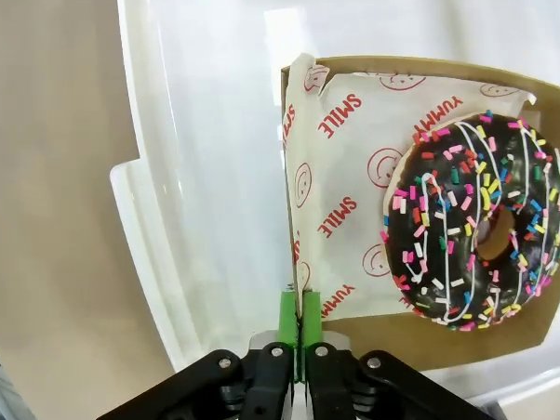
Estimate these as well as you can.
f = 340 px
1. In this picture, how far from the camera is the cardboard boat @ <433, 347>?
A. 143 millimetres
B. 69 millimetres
A.
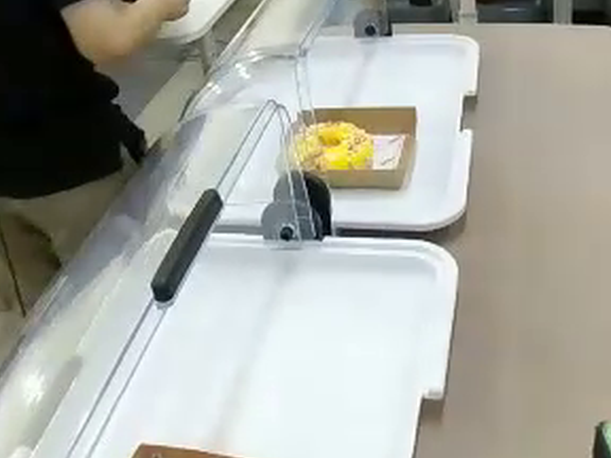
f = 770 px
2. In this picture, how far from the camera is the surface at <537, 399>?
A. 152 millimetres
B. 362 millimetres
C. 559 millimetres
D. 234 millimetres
C.
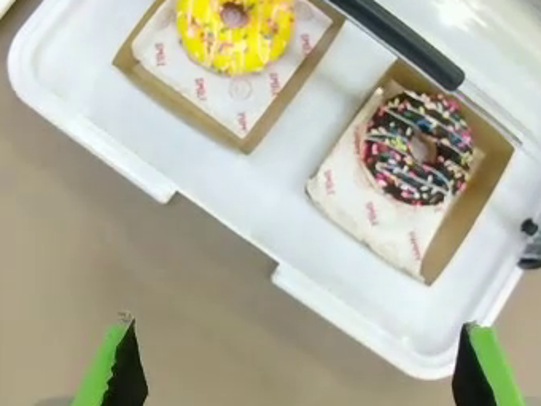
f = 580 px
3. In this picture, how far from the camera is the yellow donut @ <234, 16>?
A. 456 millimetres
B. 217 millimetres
A.
